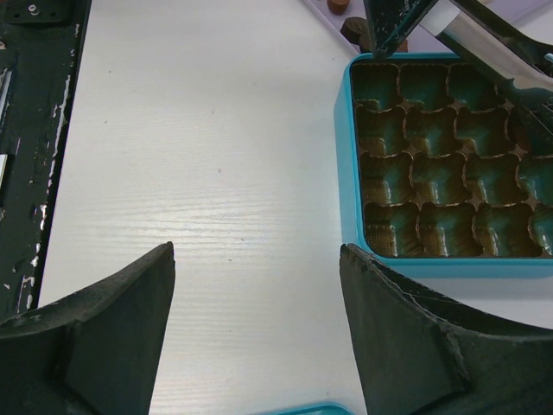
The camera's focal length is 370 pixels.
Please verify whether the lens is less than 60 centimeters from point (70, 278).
Yes
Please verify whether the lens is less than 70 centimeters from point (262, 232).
Yes
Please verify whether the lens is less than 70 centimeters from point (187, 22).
Yes
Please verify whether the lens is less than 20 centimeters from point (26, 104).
No
